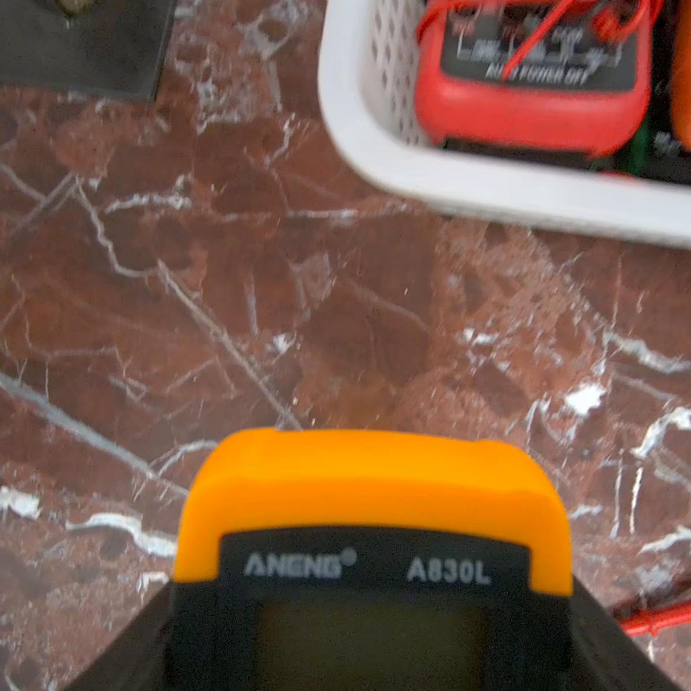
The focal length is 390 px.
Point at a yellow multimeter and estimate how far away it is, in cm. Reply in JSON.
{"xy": [371, 565], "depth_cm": 6.3}
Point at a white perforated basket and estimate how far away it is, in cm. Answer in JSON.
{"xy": [368, 46], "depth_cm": 13.3}
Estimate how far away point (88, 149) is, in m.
0.246
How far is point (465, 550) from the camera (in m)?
0.064
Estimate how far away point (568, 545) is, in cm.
6.6
